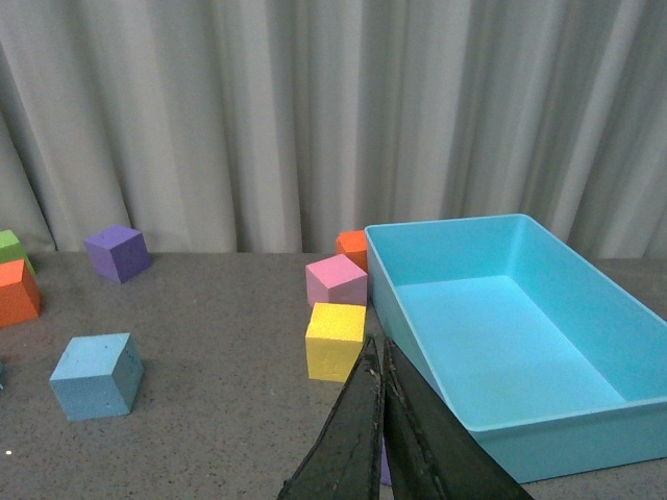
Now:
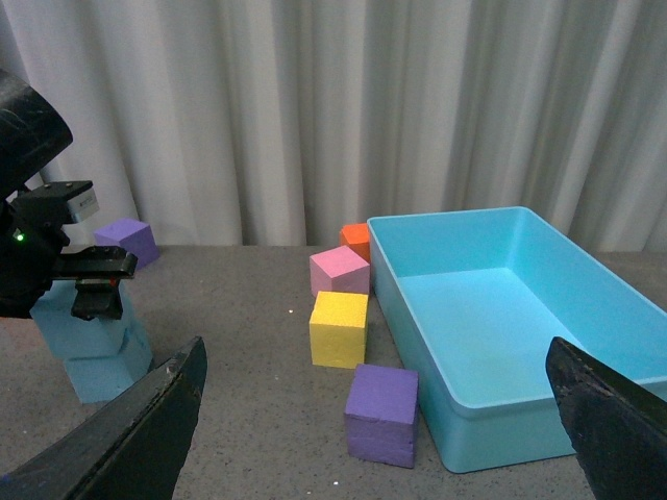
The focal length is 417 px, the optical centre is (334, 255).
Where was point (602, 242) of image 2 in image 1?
[603, 248]
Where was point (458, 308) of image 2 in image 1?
[457, 318]
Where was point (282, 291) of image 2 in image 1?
[278, 300]
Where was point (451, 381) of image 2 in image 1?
[452, 396]
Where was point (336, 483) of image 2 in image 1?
out of view
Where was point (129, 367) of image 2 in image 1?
[119, 383]
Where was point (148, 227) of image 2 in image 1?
[140, 234]
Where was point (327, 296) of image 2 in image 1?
[324, 308]
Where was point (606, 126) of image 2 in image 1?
[606, 132]
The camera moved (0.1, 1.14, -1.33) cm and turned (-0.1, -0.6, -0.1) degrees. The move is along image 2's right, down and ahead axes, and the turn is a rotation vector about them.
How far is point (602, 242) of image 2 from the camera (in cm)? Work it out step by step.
Same point in image 1: (603, 248)
Lens distortion: small
Without the rotation = (603, 248) rotated by (0.1, 0.6, 0.1) degrees = (609, 248)
Parallax in x = 609 - 602 = 7 px, too small to triangulate
Estimated depth ≈ 71.0 cm
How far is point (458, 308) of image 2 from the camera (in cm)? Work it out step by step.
Same point in image 1: (457, 318)
Lens distortion: small
Without the rotation = (457, 318) rotated by (0.1, 0.6, 0.1) degrees = (462, 318)
Parallax in y = 318 - 308 = 10 px
Pixels from centre = 318 - 255 = 63 px
Depth = (focal length * move down - pixels from centre * move ahead) / parallax = (417 * 1.14 - 63 * (-1.33)) / 10 = (475.38 - (-83.79)) / 10 = 559.17 / 10 = 55.9 cm
